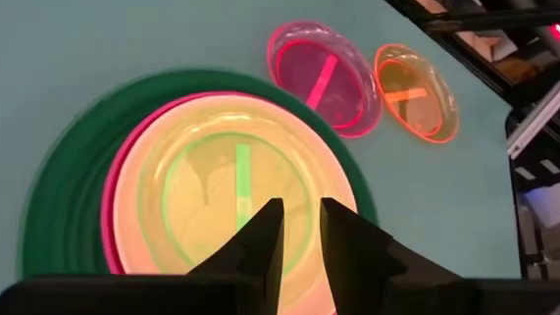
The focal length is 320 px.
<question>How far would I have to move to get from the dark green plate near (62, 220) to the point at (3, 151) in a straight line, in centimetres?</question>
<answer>7.0 centimetres</answer>
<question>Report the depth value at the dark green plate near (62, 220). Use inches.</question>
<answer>6.8 inches</answer>
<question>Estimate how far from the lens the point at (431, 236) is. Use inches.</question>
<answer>14.0 inches</answer>
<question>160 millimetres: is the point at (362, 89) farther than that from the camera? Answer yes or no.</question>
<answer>yes</answer>
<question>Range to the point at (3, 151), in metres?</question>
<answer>0.194 metres</answer>
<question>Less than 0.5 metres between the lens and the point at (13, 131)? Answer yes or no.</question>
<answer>yes</answer>
